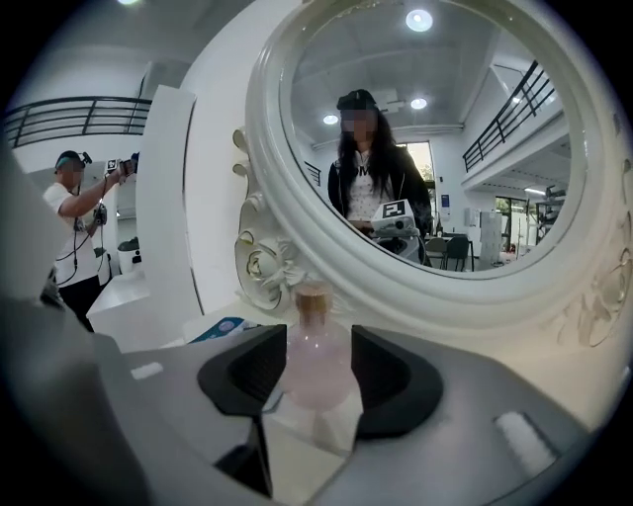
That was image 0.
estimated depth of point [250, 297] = 236 millimetres
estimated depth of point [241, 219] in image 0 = 219 millimetres
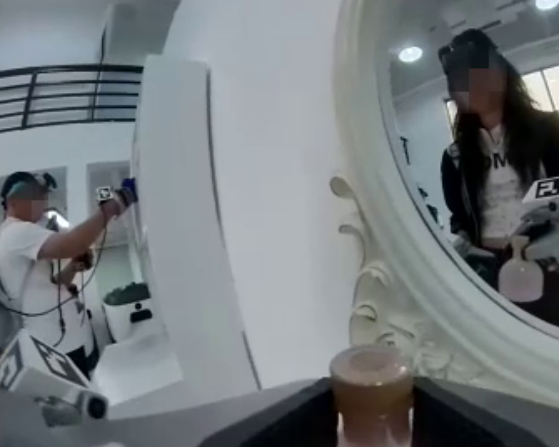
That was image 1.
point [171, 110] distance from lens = 922 millimetres
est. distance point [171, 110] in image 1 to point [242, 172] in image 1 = 476 millimetres
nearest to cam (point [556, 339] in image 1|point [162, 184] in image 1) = Point [556, 339] in image 1
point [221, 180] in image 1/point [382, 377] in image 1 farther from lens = Point [221, 180] in image 1
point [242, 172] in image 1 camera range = 679 millimetres
